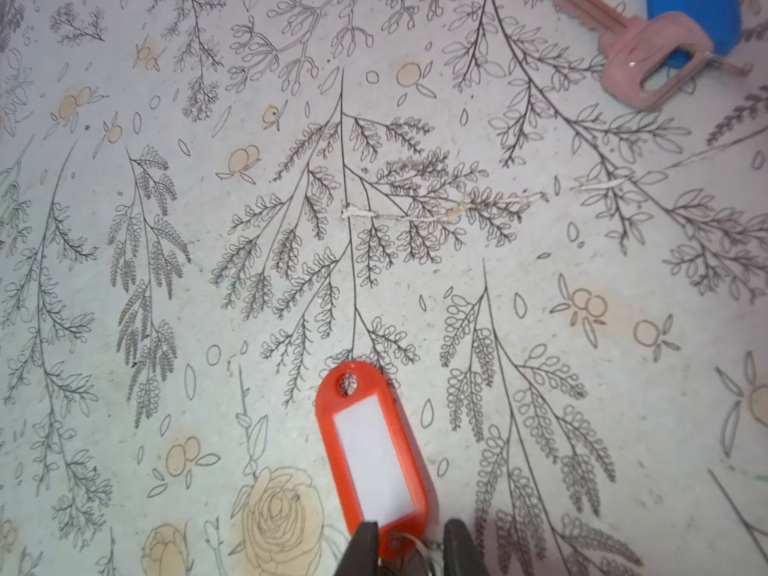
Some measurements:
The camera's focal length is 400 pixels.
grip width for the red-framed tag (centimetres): 2
